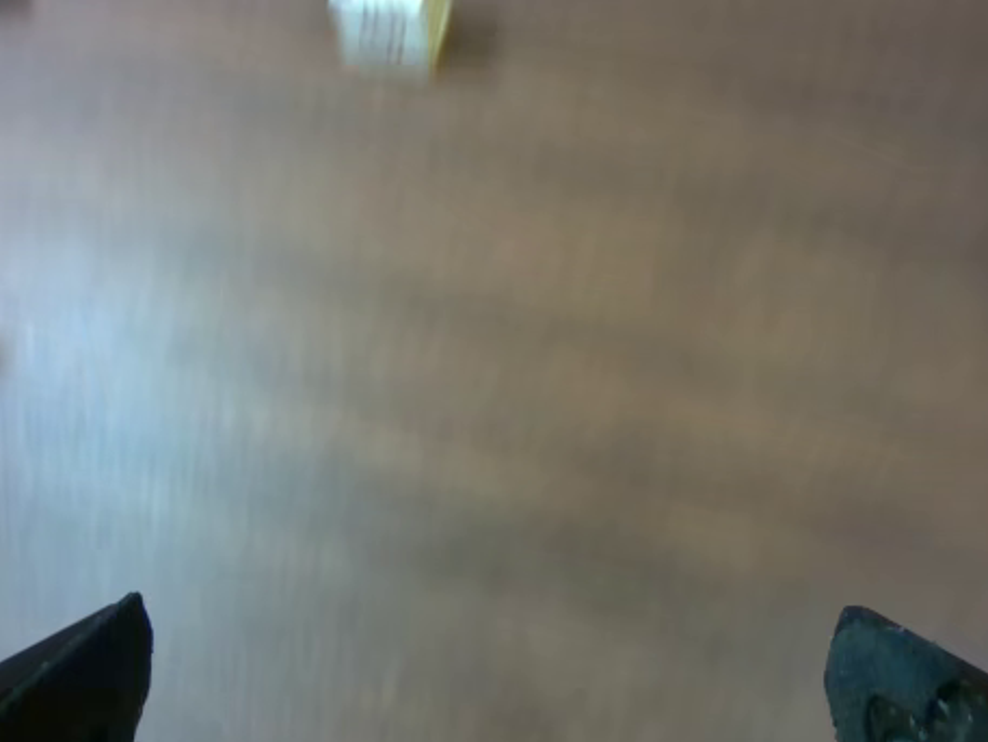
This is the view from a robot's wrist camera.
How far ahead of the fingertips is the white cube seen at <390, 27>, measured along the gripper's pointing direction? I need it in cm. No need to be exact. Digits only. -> 18
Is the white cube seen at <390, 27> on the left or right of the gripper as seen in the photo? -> left
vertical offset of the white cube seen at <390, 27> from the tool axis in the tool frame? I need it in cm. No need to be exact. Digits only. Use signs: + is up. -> 8
